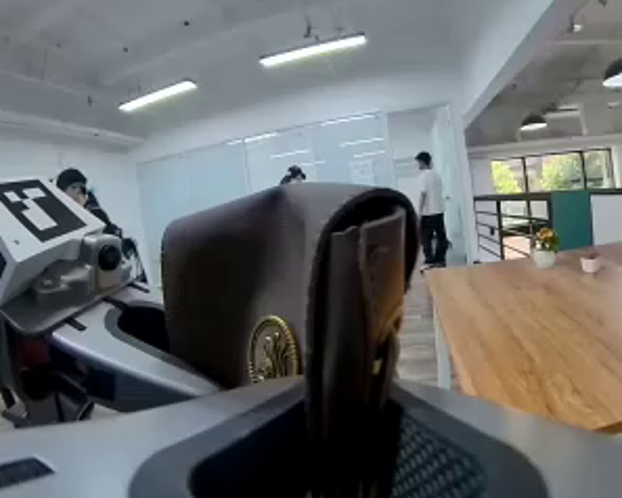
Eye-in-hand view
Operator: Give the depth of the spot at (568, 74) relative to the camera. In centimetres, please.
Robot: 419.4 centimetres
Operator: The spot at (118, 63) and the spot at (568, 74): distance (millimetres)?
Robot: 7737 millimetres
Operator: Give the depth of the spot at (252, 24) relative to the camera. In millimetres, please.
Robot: 3618 millimetres
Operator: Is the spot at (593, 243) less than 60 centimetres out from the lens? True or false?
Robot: false
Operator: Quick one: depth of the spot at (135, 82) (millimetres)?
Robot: 4597 millimetres
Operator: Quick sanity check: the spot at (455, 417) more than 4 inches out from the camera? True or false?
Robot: false
